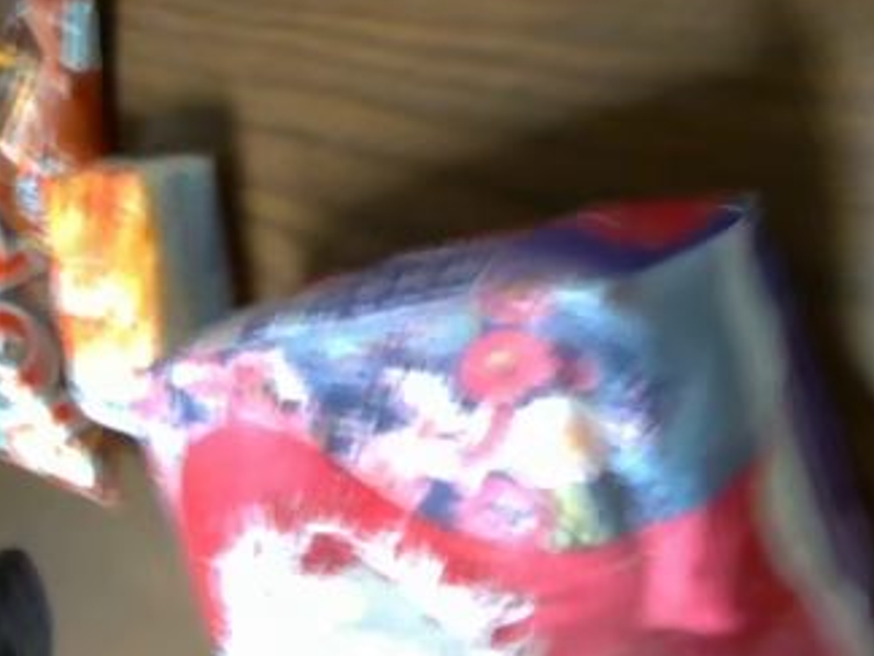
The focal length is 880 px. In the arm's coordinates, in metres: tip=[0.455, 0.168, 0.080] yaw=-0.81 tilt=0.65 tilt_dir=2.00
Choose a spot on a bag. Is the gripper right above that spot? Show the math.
Bag: pixel (527, 503)
Where the gripper would land: (571, 495)
Offset right in the picture ≈ -0.006 m
Offset up in the picture ≈ -0.002 m
Picture right, in the arm's axes = (cos(yaw), sin(yaw)) = (cos(-0.81), sin(-0.81)) = (0.689, -0.724)
Picture up, in the arm's axes = (-sin(yaw), cos(yaw)) = (0.724, 0.689)
Move = offset right * picture right + offset up * picture up = -0.006 * (0.689, -0.724) + (-0.002) * (0.724, 0.689) = (-0.006, 0.003) m
Target = tip + move = (0.455, 0.168) + (-0.006, 0.003) = (0.449, 0.171) m
Length of the move = sqrt((-0.006)^2 + 0.003^2) = 0.007 m
Lined up (within 0.02 m)? 0.007 < 0.02, so yes
